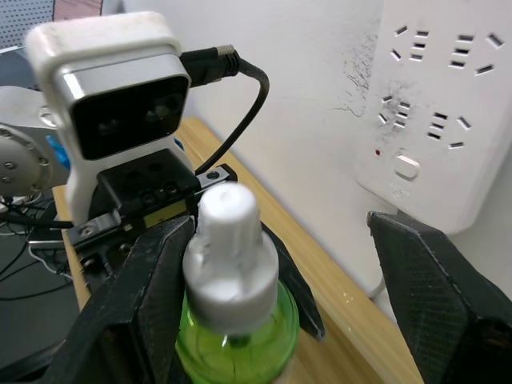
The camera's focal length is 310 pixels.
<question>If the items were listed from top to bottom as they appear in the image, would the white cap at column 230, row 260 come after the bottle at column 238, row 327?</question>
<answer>no</answer>
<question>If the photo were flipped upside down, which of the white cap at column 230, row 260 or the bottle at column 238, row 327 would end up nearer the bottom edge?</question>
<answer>the white cap</answer>
